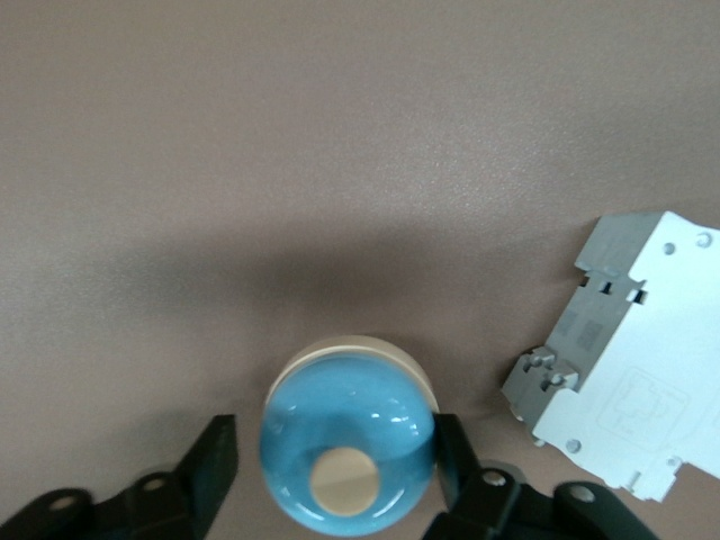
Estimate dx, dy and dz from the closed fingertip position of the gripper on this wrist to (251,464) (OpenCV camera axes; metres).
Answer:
(-0.031, 0.013, 0.001)

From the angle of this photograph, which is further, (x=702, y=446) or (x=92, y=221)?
(x=92, y=221)

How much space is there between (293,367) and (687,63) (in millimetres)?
167

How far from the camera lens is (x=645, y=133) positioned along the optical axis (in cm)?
14.6

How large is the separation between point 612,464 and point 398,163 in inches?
4.46

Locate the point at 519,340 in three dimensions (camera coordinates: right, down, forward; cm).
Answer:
(5.6, 2.5, 15.5)

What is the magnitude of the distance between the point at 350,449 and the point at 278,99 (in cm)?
11.6

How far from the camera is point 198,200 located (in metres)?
0.155

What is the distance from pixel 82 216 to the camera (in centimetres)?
15.8

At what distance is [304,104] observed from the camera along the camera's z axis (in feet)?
0.493

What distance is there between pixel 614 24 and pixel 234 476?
202 mm

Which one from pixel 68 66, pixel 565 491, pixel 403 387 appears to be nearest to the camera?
pixel 565 491

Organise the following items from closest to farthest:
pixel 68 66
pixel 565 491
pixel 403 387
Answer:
pixel 565 491
pixel 403 387
pixel 68 66

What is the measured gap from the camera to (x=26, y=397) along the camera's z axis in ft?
0.544

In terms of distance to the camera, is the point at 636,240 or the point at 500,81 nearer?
the point at 636,240

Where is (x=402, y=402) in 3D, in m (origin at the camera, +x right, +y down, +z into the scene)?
(0.012, 0.039, 0.128)

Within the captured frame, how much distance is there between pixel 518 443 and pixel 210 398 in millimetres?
115

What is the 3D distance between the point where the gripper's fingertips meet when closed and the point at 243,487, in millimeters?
42

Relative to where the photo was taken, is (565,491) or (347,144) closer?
(565,491)

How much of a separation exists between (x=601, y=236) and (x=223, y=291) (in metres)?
0.132

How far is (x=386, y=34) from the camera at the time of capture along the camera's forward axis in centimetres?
14.7

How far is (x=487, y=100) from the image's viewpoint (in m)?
0.148

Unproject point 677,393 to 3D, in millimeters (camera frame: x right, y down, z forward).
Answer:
(88, 34, 121)

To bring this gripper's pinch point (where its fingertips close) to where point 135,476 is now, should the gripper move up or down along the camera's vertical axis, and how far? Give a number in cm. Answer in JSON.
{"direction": "down", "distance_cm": 2.0}

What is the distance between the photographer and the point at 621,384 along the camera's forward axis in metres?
0.121

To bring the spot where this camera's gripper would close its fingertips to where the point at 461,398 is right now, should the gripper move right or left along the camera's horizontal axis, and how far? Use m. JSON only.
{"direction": "right", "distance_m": 0.047}

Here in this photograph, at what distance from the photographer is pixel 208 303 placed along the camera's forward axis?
159 mm
